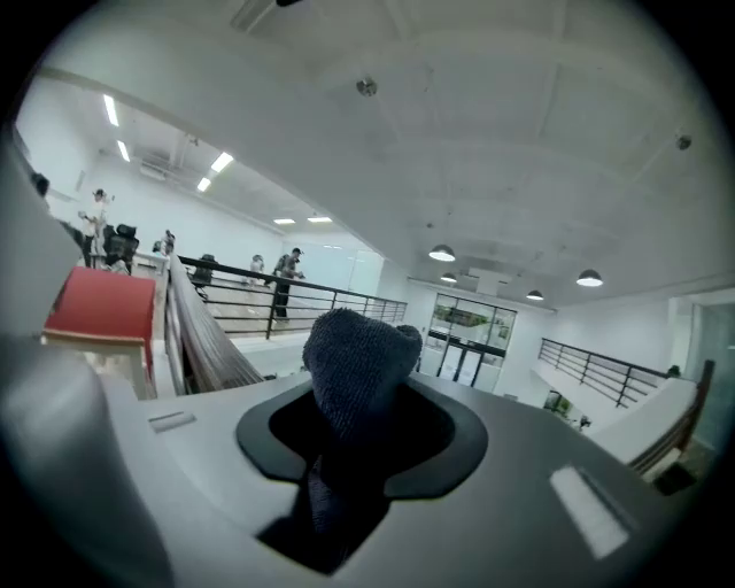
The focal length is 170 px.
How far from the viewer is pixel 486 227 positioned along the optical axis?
335.6 centimetres

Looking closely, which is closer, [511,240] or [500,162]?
[500,162]

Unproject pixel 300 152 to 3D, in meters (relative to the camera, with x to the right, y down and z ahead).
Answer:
(-0.788, -1.609, 1.630)

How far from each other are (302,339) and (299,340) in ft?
0.258

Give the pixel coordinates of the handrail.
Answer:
(208, 339)

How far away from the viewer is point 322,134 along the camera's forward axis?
5.685 feet

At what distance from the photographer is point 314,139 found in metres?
1.684

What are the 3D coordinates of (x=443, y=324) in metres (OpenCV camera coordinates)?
(2.907, 1.290, 6.359)

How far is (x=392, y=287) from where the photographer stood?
5.513 metres

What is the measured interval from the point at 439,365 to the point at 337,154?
7175mm

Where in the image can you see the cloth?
[357, 369]

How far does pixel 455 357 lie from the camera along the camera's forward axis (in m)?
6.079

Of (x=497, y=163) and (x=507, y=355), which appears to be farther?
(x=507, y=355)

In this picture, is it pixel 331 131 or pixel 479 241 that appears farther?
pixel 479 241

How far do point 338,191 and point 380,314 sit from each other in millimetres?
3536

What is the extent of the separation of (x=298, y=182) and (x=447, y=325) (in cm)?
650.3

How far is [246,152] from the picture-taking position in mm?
1205

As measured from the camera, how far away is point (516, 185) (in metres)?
1.974

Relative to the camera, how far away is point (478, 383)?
5.619 meters
